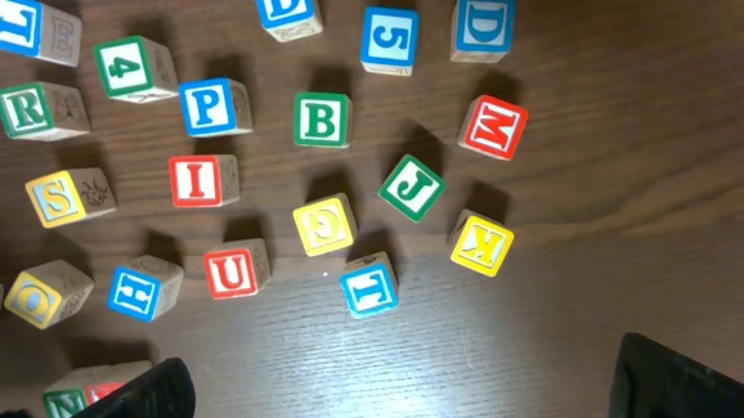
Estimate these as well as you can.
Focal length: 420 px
Operator: How wide is the yellow block @ (487,238) where the fingers would close on it (inches)?
Robot: 1.2 inches, roughly.
